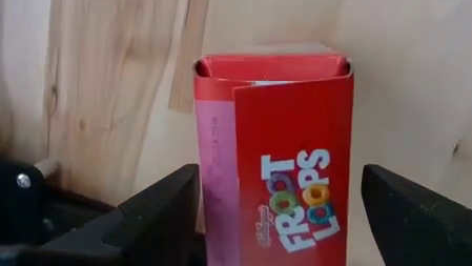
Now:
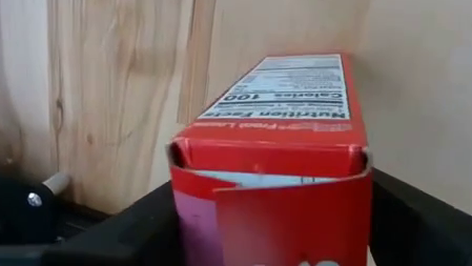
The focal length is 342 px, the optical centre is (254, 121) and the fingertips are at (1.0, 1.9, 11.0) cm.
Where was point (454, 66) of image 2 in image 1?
[414, 58]
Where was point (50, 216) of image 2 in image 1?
[38, 198]
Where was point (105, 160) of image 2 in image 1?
[96, 145]
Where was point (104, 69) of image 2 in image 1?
[102, 56]
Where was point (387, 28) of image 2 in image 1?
[358, 24]
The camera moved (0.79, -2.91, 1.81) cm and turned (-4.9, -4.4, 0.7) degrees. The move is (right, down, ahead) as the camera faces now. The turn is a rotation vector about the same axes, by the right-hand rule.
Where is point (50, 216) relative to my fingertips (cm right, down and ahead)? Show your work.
Match in image 1: (38, 198)
Lens distortion: small
Corrected for the turn = (38, 198) rotated by (4.9, 4.4, -0.7) degrees = (77, 167)
Parallax in y = 167 - 216 = -49 px
Pixels from centre = 167 - 121 = 46 px
Depth = (focal length * move down - pixels from centre * move ahead) / parallax = (342 * (-2.91) - 46 * 1.81) / (-49) = (-995.22 - 83.26) / (-49) = -1078.48 / (-49) = 22.0 cm
Right of the camera ~ -13.3 cm
Down from the camera ~ 6.1 cm
From the fingertips = (right, down, depth) - fingertips = (-13.3, 6.1, 22.0) - (1.0, 1.9, 11.0) = (-14.3, 4.2, 11.0) cm
If I closed now, would that point be between the fingertips? no
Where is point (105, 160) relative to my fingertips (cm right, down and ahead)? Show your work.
Match in image 1: (96, 145)
Lens distortion: small
Corrected for the turn = (96, 145) rotated by (4.9, 4.4, -0.7) degrees = (127, 117)
Parallax in y = 117 - 160 = -43 px
Pixels from centre = 117 - 121 = -4 px
Depth = (focal length * move down - pixels from centre * move ahead) / parallax = (342 * (-2.91) - (-4) * 1.81) / (-43) = (-995.22 - (-7.24)) / (-43) = -987.98 / (-43) = 23.0 cm
Right of the camera = (x - centre x) * depth / focal length = (105 - 254) * 23.0 / 342 = -10.0 cm
Down from the camera = (y - centre y) * depth / focal length = (160 - 121) * 23.0 / 342 = 2.6 cm
From the fingertips = (right, down, depth) - fingertips = (-10.0, 2.6, 23.0) - (1.0, 1.9, 11.0) = (-11.0, 0.7, 12.0) cm
If I closed now, would that point be between the fingertips? no
